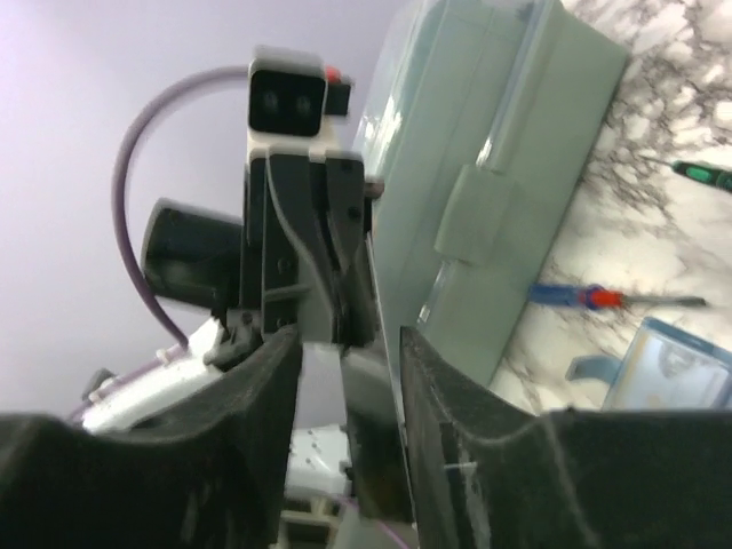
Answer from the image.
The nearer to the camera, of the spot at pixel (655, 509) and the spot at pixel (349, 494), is the spot at pixel (655, 509).
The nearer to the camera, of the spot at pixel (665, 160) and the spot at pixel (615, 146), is the spot at pixel (665, 160).
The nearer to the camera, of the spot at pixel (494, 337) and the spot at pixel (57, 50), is the spot at pixel (494, 337).
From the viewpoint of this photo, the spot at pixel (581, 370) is forty centimetres away.
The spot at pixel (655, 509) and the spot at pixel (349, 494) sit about fifty-two centimetres from each other.
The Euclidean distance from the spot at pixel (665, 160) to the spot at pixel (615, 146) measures seven centimetres.
